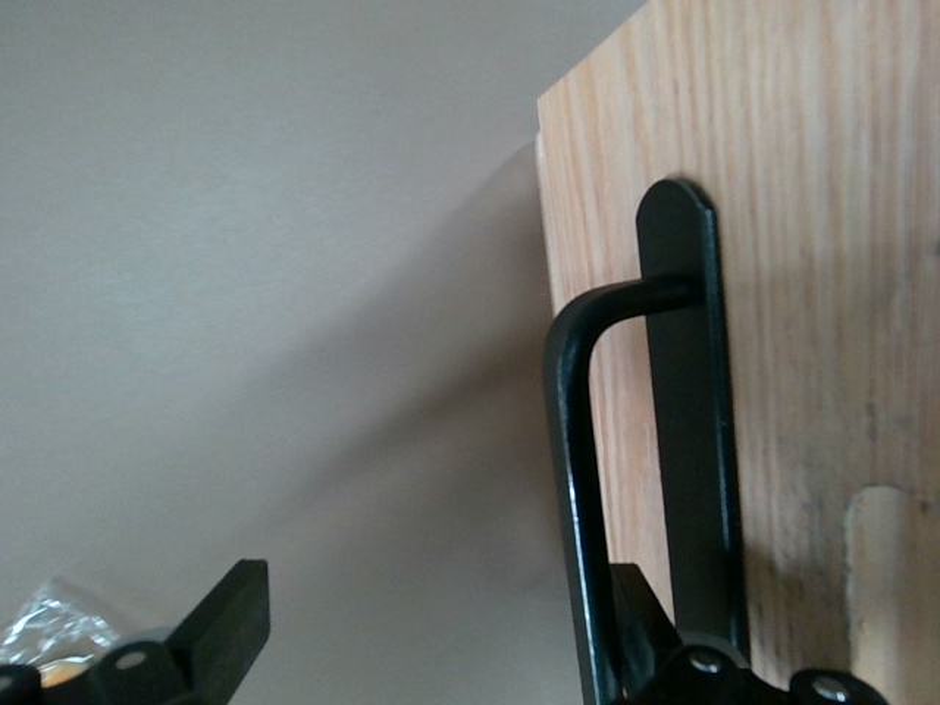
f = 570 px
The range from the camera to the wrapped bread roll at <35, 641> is 13.5 in.
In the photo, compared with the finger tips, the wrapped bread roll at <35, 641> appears lower.
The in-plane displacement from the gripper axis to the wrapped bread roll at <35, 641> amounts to 9.9 in left and 5.7 in down.
